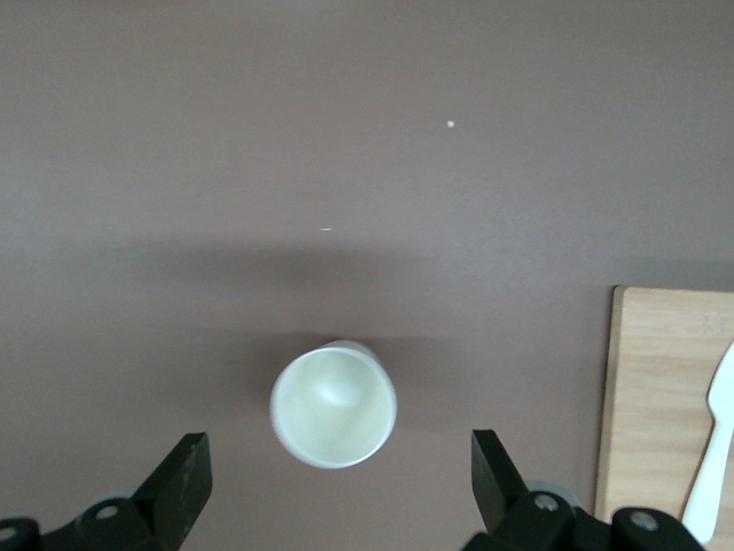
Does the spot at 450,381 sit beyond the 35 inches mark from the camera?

no

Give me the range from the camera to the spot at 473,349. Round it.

I'd say 14 inches.

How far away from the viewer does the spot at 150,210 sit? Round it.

I'd estimate 14 inches.

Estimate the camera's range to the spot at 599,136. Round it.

Around 13 inches.

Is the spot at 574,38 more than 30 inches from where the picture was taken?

no

